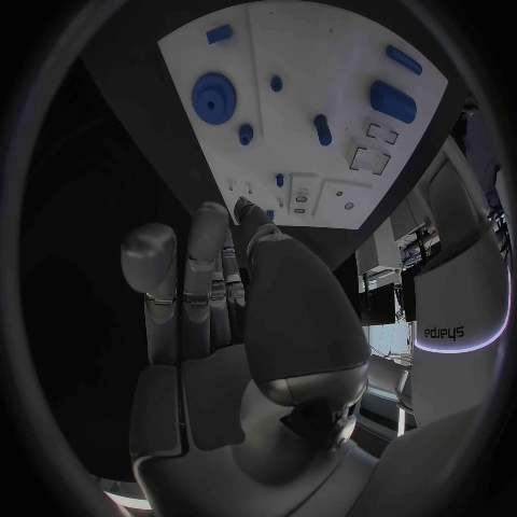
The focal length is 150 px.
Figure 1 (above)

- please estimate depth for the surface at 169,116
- I'd estimate 6.5 inches.
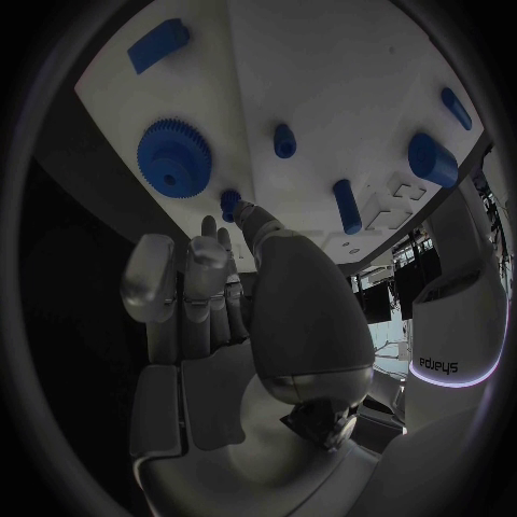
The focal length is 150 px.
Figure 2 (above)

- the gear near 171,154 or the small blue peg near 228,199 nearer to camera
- It looks like the gear is nearer.
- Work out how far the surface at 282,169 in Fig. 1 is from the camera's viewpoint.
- 9.8 inches or so.
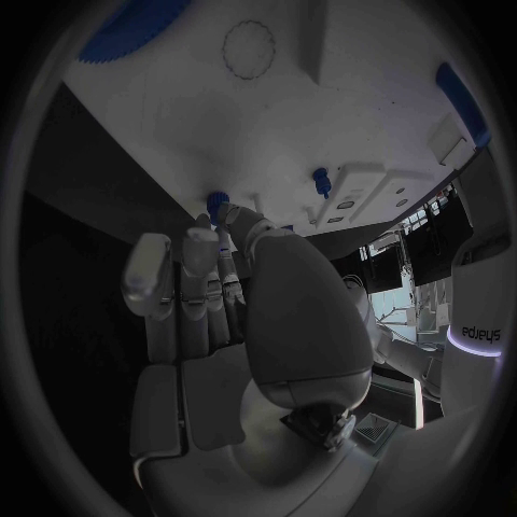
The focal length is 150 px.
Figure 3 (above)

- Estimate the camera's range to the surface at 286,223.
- It's 8.1 inches away.
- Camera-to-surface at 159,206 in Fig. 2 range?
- Looks like 5.9 inches.
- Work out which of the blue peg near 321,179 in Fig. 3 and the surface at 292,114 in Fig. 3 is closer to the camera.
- That would be the surface at 292,114 in Fig. 3.
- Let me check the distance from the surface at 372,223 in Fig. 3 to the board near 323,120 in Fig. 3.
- About 10.8 inches, straight-line.
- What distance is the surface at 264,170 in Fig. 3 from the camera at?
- About 4.3 inches from the camera.
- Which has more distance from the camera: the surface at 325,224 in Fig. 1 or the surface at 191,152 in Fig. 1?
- The surface at 325,224 in Fig. 1, I'd say.
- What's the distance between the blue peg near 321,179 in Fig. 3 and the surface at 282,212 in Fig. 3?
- It's about 2.8 inches.
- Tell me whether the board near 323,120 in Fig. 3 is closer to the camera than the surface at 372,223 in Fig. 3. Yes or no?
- Yes
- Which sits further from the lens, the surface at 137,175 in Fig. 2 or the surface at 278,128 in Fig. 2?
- It's the surface at 137,175 in Fig. 2.
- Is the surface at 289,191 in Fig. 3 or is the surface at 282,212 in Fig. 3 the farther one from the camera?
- Farther: the surface at 282,212 in Fig. 3
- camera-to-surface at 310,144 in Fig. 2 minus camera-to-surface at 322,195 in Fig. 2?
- My estimate is -1.6 inches.
